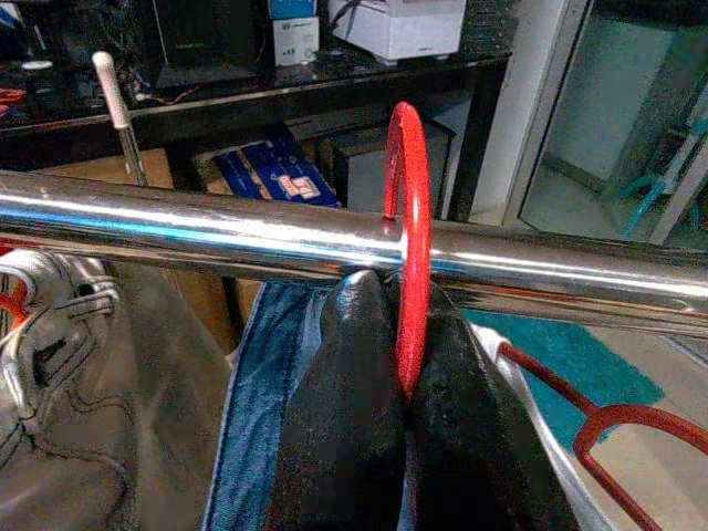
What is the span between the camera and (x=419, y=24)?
0.871m

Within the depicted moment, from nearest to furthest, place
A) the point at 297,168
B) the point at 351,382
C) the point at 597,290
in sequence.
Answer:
the point at 351,382, the point at 597,290, the point at 297,168

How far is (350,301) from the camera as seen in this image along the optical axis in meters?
0.081

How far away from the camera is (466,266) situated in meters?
0.110

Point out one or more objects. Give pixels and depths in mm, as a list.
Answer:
- rail (166,228): 112 mm

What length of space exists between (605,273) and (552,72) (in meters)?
1.278

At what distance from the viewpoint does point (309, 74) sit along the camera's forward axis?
34.14 inches

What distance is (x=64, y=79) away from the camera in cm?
76.8

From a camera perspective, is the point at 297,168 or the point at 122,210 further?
the point at 297,168

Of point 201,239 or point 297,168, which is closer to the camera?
point 201,239

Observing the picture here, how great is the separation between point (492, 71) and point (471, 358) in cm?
110.3

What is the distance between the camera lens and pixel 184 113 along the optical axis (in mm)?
779

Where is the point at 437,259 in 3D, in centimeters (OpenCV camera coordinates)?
(2.1, 0.0, 11.0)

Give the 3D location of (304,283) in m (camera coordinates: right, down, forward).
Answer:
(-0.013, 0.006, 0.116)

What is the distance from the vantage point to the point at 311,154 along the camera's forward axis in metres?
1.168

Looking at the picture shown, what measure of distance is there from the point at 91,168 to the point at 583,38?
1198 millimetres

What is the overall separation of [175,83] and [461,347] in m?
0.829

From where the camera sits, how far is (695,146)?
1050 mm
